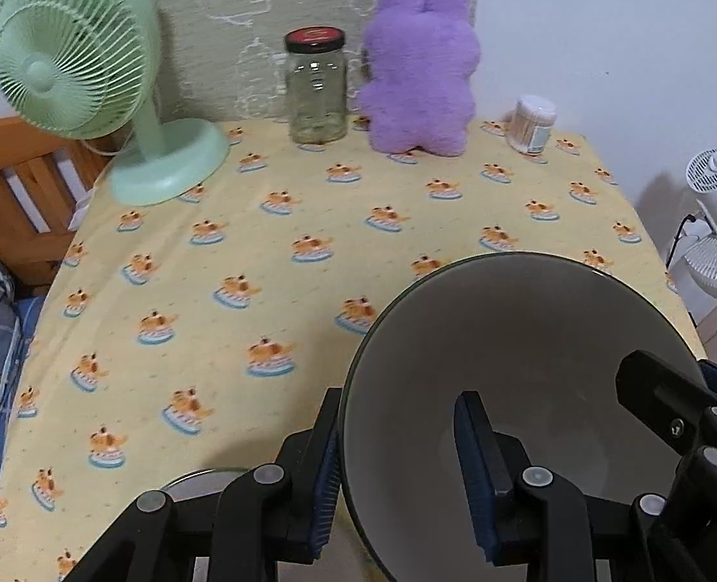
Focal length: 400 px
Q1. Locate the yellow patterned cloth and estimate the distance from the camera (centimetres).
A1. (300,246), 37.7 centimeters

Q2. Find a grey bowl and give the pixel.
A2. (526,363)

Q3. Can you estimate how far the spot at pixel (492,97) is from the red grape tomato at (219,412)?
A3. This image doesn't seem to have a red grape tomato in it.

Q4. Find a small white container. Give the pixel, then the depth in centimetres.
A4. (533,124), 44.1 centimeters

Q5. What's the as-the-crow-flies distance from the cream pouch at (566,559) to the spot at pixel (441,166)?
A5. I can't answer that: there isn't a cream pouch in the photo.

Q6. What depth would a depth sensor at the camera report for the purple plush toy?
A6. Seen from the camera, the purple plush toy lies at a depth of 38.8 centimeters.

